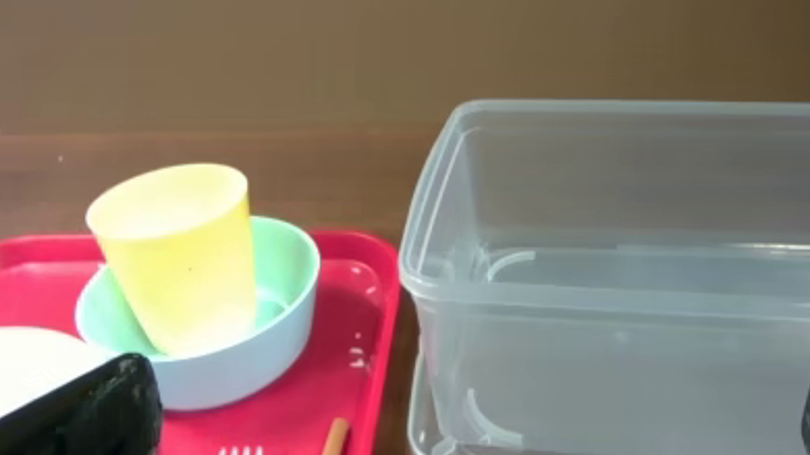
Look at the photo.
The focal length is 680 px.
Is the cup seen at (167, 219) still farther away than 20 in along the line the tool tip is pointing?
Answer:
no
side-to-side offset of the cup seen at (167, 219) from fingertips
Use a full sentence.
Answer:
To line the gripper up with the cup seen at (167, 219), it needs to move 6.2 in left.
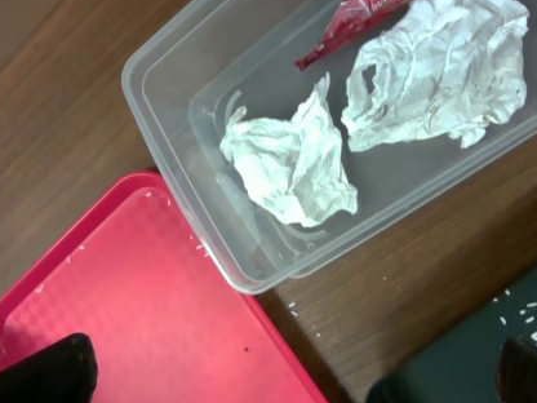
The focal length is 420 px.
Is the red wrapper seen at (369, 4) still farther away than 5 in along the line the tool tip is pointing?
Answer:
yes
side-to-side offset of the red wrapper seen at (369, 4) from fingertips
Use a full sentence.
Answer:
To line the gripper up with the red wrapper seen at (369, 4), it needs to move 2.1 in right.
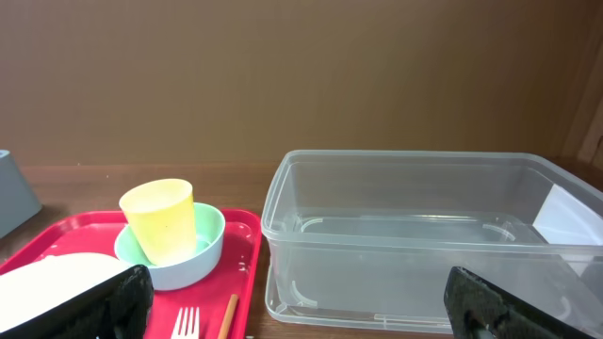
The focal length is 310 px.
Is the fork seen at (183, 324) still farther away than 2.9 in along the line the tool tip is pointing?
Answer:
yes
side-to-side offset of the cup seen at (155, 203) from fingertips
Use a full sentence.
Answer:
To line the gripper up with the cup seen at (155, 203), it needs to move 6.2 in left.
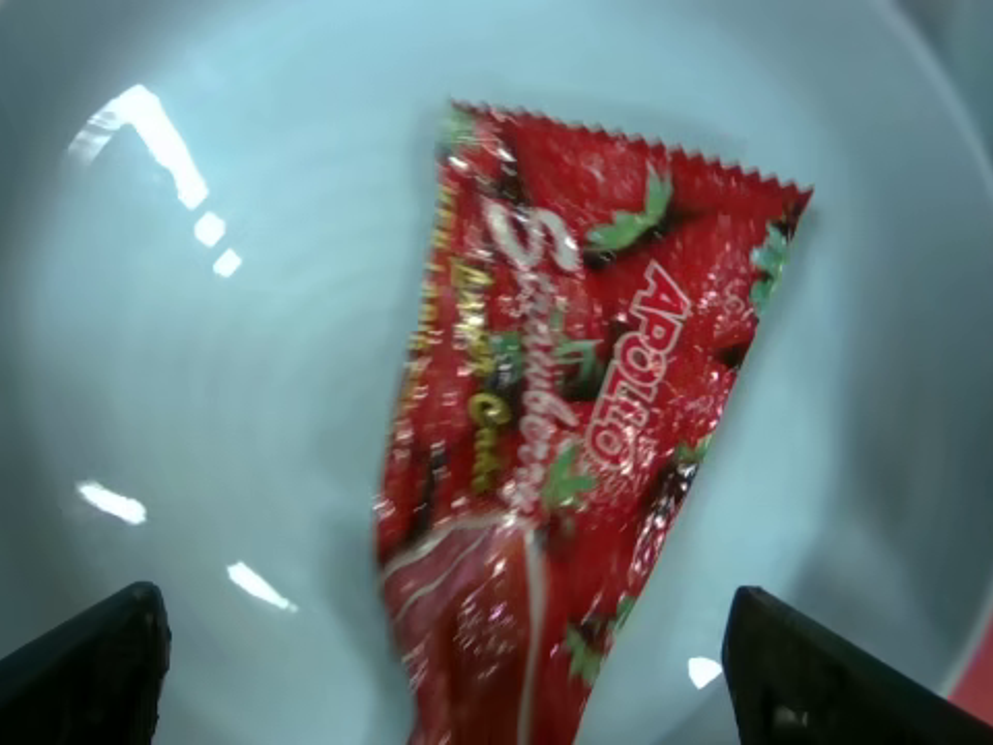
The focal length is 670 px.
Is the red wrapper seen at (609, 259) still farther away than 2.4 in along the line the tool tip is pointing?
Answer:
no
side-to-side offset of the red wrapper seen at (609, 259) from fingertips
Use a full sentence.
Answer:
To line the gripper up with the red wrapper seen at (609, 259), it needs to move 1.0 in right.
